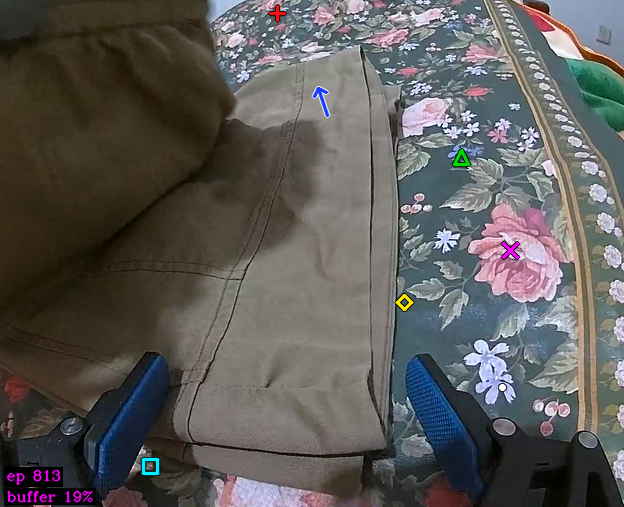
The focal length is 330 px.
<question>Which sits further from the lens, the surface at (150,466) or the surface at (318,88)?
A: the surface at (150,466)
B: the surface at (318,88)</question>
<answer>B: the surface at (318,88)</answer>
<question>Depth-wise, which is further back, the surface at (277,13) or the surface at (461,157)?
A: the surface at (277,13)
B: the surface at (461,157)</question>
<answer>A: the surface at (277,13)</answer>
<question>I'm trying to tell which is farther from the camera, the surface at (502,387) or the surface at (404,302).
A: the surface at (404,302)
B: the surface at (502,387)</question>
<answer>A: the surface at (404,302)</answer>
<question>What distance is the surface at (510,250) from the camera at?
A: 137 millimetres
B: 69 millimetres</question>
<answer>A: 137 millimetres</answer>
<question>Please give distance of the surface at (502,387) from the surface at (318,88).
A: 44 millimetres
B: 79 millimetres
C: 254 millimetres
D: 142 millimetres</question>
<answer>C: 254 millimetres</answer>
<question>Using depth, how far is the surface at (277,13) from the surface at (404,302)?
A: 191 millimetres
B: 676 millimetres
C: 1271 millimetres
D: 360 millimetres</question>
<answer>B: 676 millimetres</answer>
